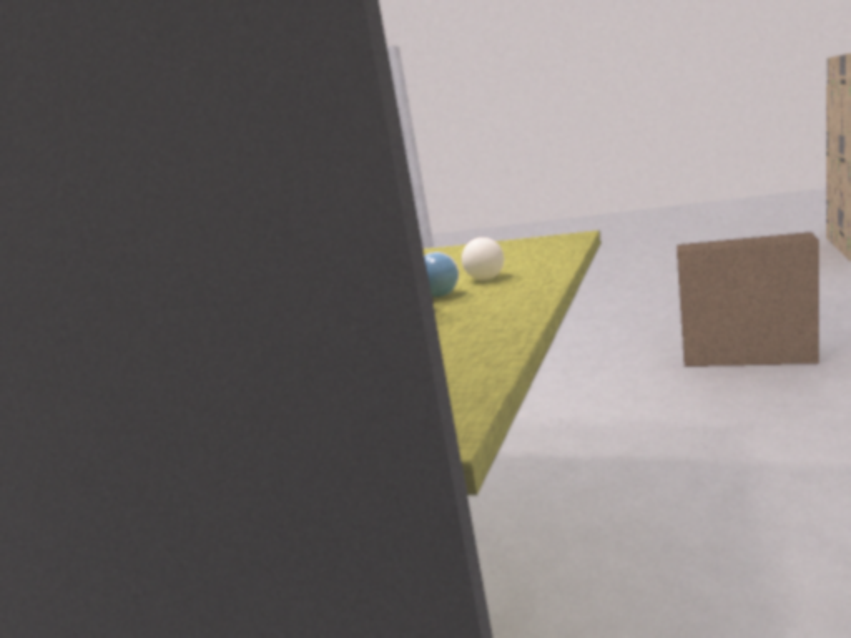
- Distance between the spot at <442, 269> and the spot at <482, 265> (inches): 3.2
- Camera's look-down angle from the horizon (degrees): 16
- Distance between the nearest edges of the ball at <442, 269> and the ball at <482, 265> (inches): 1.1
